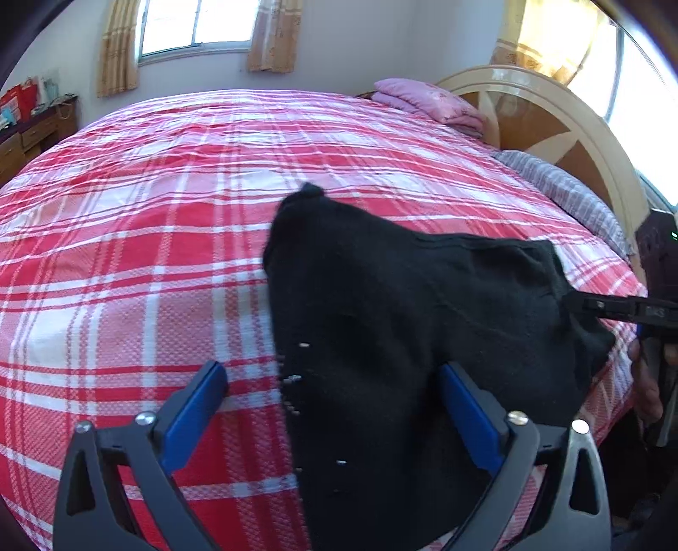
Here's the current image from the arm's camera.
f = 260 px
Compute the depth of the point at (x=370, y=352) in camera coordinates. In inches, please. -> Approximately 3.8 in.
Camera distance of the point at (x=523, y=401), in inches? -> Approximately 3.7 in.
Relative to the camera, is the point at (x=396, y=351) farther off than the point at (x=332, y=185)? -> No.
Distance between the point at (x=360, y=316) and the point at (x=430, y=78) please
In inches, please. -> Approximately 84.7 in.
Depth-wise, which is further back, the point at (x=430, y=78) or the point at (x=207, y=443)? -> The point at (x=430, y=78).
